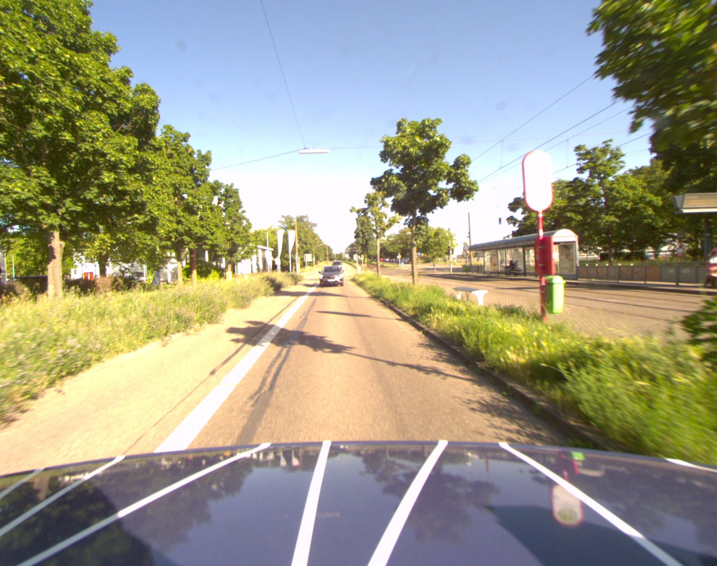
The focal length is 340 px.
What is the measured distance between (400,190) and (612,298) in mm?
8731

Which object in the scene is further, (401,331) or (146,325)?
(401,331)

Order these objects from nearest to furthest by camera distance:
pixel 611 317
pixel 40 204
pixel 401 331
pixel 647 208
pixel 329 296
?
pixel 401 331, pixel 611 317, pixel 40 204, pixel 329 296, pixel 647 208

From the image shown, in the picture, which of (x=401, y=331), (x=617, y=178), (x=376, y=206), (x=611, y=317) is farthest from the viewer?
(x=617, y=178)

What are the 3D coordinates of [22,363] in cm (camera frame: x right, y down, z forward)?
(-433, 104, 408)

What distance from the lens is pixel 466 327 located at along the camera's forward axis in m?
6.84

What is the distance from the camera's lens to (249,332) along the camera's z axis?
869cm

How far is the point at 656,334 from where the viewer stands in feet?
23.2

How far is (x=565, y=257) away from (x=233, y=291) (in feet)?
64.3

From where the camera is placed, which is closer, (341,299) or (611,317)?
(611,317)

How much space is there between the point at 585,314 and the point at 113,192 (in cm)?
1648

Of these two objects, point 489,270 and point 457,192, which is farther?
point 489,270

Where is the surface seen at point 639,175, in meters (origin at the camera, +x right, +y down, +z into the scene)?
(30.38, -11.87, 40.23)

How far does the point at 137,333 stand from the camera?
678cm

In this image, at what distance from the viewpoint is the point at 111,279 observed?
28888mm

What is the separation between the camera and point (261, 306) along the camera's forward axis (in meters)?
14.7

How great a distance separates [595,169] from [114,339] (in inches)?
1749

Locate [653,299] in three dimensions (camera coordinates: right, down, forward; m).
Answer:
(9.94, 0.55, 12.76)

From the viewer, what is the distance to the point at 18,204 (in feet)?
34.1

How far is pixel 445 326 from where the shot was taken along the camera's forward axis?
24.9 feet

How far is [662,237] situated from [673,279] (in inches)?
1060

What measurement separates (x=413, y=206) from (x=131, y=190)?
10908mm

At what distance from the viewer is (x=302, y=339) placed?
307 inches
